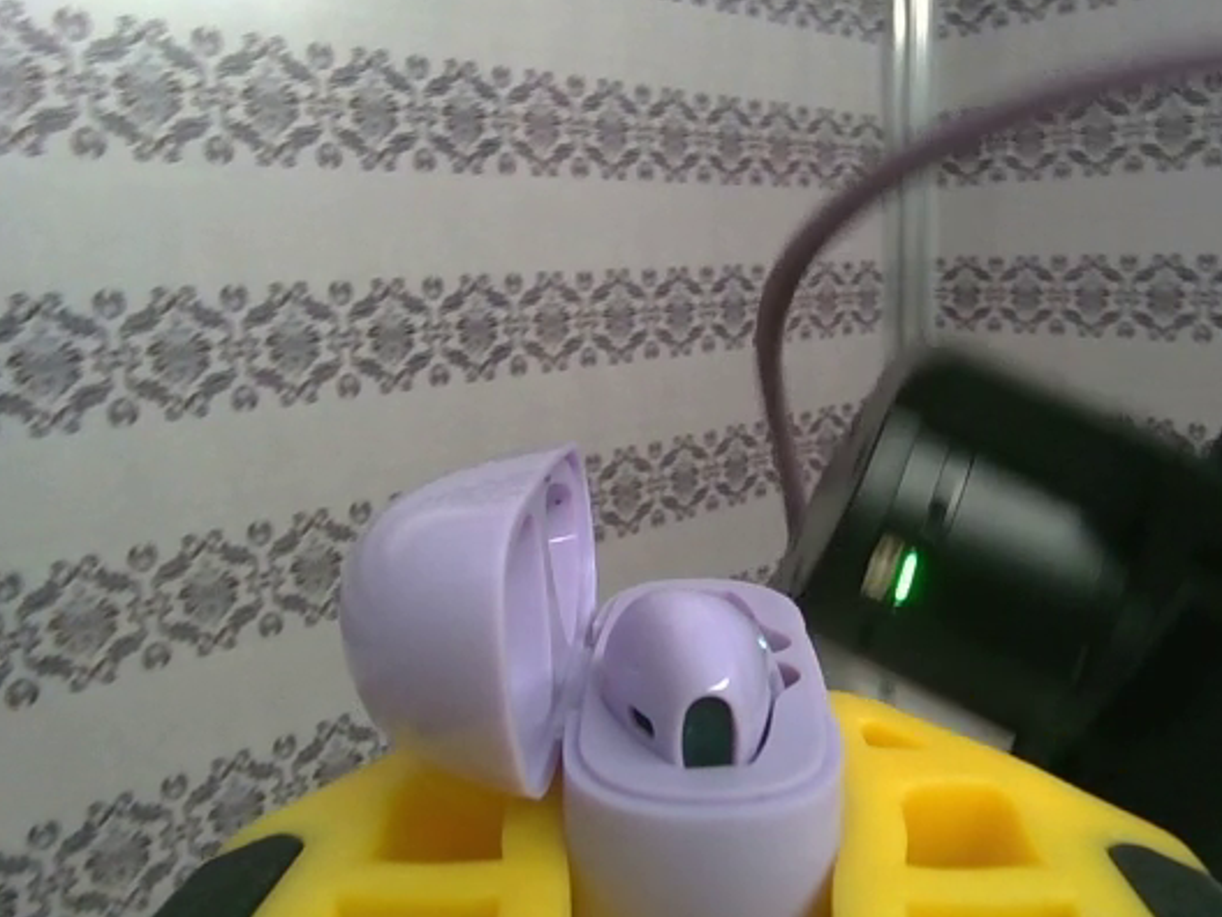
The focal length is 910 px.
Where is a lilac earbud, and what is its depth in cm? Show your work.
Location: (693, 679)
Edges: (690, 589), (690, 765)
Size in pixels = 765 - 589 = 176 px
Real size ≈ 1.3 cm
Distance from the camera = focal length × real size / size in pixels = 910 × 1.3 / 176 = 6.7 cm
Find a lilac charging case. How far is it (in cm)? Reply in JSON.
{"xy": [475, 633], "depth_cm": 6.0}
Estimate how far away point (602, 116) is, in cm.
65.4
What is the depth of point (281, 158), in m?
0.51
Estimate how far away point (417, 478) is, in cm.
58.5
